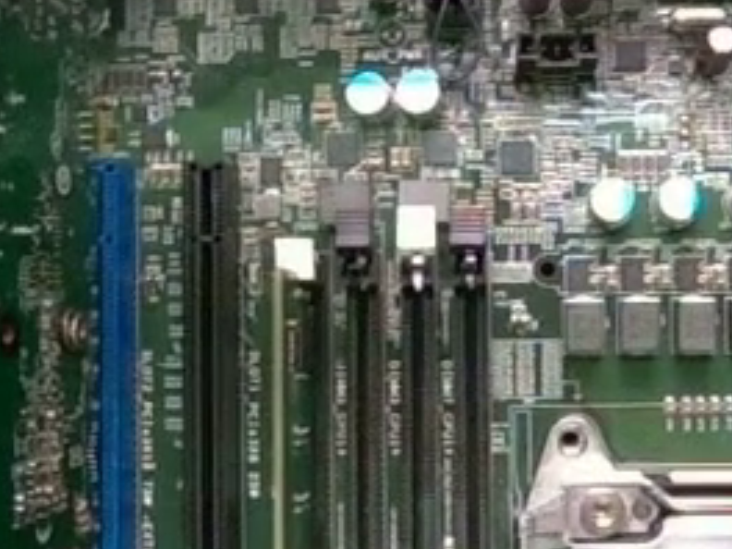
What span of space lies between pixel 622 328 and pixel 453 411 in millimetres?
35

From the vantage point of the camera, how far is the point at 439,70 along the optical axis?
0.211 meters

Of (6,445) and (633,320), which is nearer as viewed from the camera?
(6,445)

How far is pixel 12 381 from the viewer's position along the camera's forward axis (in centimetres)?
17.2

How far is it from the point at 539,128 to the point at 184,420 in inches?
3.38

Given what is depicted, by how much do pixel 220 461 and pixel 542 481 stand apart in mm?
60

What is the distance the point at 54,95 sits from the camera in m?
0.188

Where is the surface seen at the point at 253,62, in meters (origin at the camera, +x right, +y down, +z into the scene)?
(-0.021, -0.041, 0.216)

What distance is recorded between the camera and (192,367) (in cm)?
20.8

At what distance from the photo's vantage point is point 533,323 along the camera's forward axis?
20.6 cm

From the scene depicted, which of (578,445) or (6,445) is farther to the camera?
(578,445)

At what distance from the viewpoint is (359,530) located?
0.206 m

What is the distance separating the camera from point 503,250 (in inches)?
8.18

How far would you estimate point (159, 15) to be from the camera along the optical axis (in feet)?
0.716

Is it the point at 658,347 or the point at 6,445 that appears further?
the point at 658,347

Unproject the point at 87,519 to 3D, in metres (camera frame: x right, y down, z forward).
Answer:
(-0.048, 0.043, 0.197)

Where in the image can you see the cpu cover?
(725, 503)

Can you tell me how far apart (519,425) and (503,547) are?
0.91 inches
